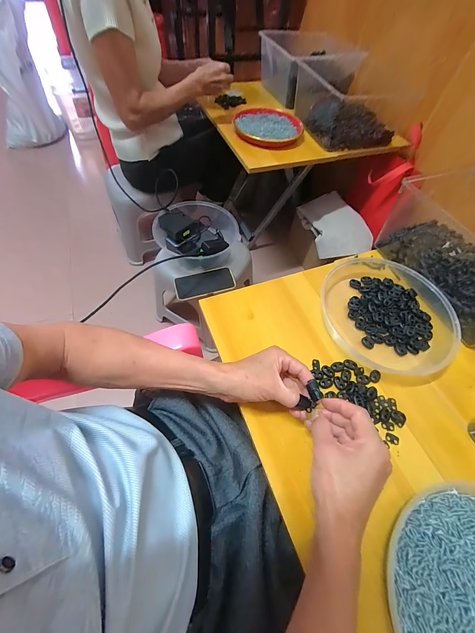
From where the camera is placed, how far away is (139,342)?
1.181 ft

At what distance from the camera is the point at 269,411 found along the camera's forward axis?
0.37m

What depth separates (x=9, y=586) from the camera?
15.9cm

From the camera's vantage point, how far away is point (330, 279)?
0.51 meters

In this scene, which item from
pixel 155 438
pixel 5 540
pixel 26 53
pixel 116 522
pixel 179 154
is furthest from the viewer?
pixel 26 53

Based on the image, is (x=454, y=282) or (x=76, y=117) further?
(x=76, y=117)

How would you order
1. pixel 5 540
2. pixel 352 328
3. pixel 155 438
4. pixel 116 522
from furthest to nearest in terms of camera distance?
pixel 352 328
pixel 155 438
pixel 116 522
pixel 5 540

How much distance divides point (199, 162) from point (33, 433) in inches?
38.68

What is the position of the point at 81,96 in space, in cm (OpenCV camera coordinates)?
(-86.7, -122.3, 143.1)

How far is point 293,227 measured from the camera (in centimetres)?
122.2

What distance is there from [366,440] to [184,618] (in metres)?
0.24

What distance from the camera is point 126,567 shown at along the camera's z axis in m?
0.22

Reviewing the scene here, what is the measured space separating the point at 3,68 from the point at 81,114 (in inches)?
14.29

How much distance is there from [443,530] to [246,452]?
0.782ft

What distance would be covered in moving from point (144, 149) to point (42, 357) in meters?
0.72

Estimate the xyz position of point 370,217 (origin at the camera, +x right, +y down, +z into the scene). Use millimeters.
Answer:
(554, -410, 1069)

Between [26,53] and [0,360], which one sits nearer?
[0,360]

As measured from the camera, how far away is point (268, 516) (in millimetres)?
346

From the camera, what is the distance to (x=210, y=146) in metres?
0.89

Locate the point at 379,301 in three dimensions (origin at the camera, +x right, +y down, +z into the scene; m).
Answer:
(0.262, -0.028, 0.475)

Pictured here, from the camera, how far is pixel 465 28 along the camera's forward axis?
0.68 m

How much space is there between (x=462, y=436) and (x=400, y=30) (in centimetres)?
114.3

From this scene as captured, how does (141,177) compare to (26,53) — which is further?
(26,53)
